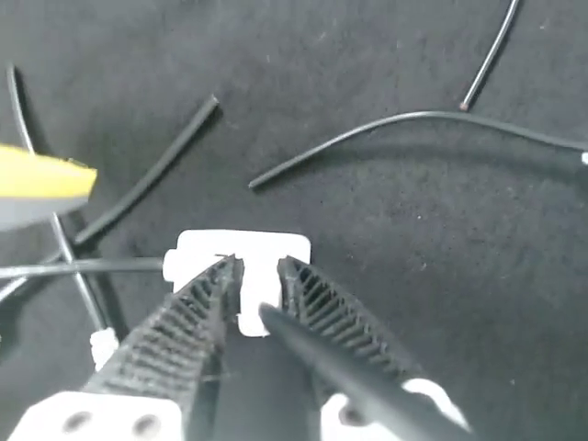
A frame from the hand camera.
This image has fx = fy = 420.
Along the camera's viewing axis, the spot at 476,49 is 6 inches out.
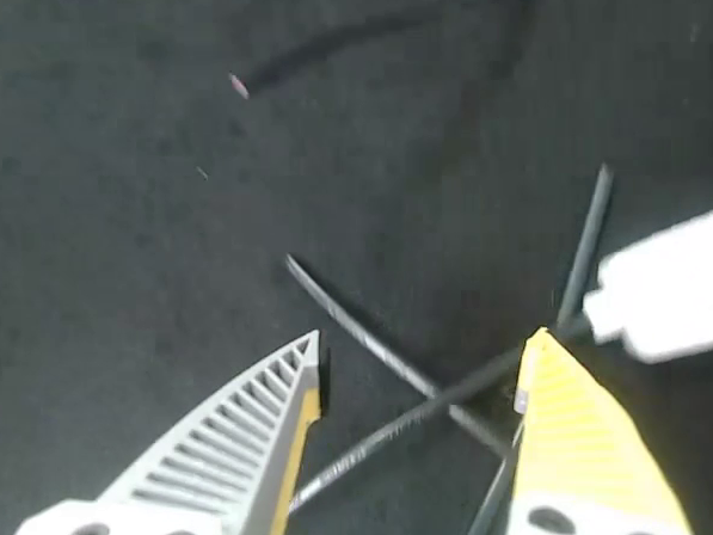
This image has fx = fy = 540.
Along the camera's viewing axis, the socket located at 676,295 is 6 inches out.
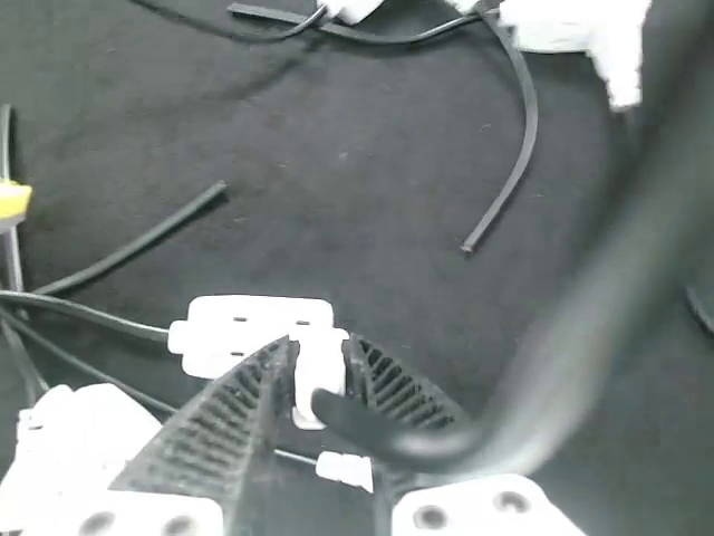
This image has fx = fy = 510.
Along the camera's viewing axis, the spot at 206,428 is 4 inches out.
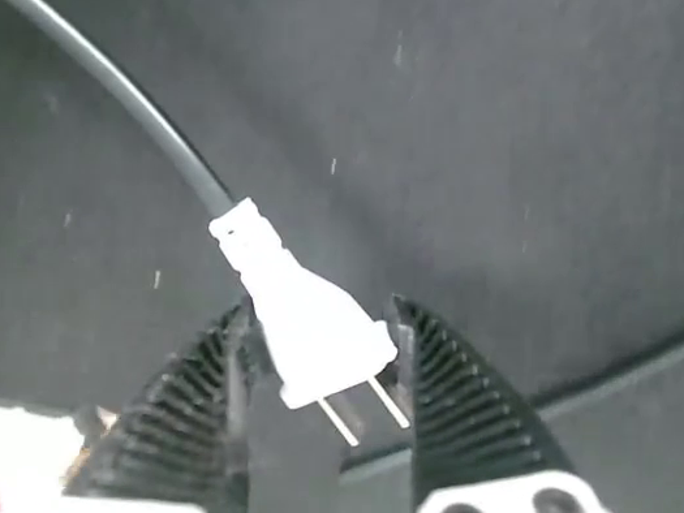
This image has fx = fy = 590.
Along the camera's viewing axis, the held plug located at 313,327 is 5 inches out.
